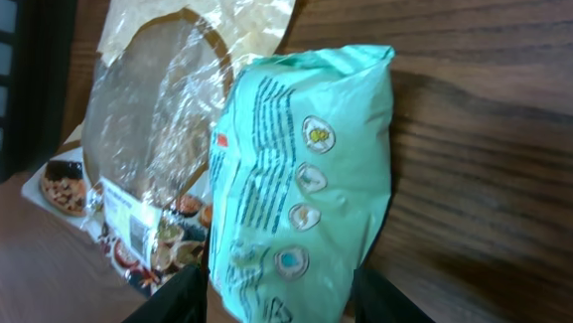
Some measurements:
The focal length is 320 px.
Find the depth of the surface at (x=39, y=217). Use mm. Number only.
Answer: 361
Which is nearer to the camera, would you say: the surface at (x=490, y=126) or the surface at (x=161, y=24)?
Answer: surface at (x=490, y=126)
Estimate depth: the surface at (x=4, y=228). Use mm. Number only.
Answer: 448
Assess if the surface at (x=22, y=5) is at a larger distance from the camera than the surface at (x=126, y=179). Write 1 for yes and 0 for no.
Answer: 1
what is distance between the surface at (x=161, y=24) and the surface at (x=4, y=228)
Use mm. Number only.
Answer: 467
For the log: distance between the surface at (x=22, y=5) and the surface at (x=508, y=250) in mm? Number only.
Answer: 381
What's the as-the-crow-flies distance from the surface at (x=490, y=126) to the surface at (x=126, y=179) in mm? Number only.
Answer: 167
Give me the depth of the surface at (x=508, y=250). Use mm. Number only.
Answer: 97
